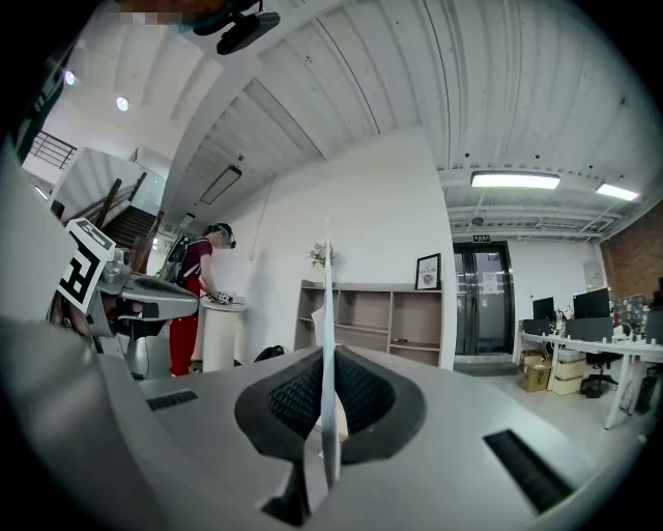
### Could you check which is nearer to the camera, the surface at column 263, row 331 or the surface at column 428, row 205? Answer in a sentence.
The surface at column 428, row 205 is in front.

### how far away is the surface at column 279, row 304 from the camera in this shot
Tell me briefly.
4.6 ft or so.

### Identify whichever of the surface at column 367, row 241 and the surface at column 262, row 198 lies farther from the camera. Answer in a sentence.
The surface at column 262, row 198 is more distant.

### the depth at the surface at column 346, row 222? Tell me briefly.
About 4.3 ft from the camera.

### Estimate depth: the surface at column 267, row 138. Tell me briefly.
Looks like 5.3 ft.

